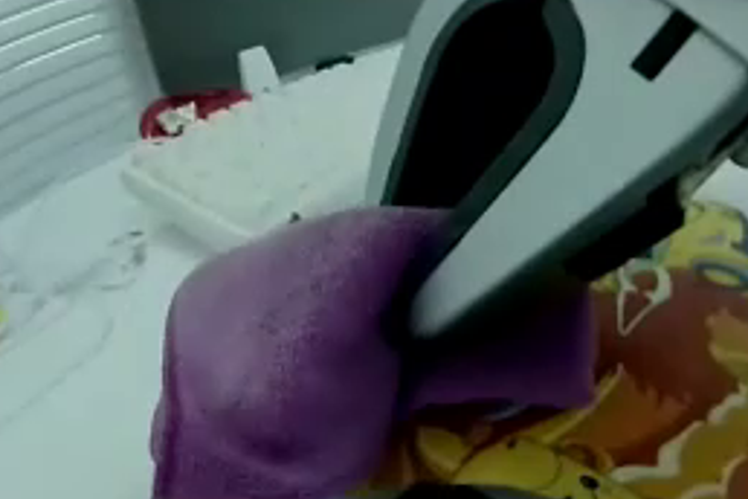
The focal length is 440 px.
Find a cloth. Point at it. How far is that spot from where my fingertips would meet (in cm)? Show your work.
Where the fingertips would meet: pixel (466, 473), depth ≈ 11.0 cm
Cloth: pixel (285, 375), depth ≈ 9.7 cm
Forward = object depth - fingertip depth = 9.7 - 11.0 = -1.3 cm
Right of the fingertips ≈ -4.3 cm
Down from the fingertips ≈ -2.9 cm
Distance = √(forward² + right² + down²) = √((-1.3)² + (-4.3)² + (-2.9)²) = 5.3 cm
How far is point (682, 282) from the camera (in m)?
0.18
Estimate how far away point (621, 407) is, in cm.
13.3
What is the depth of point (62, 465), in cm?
12.1
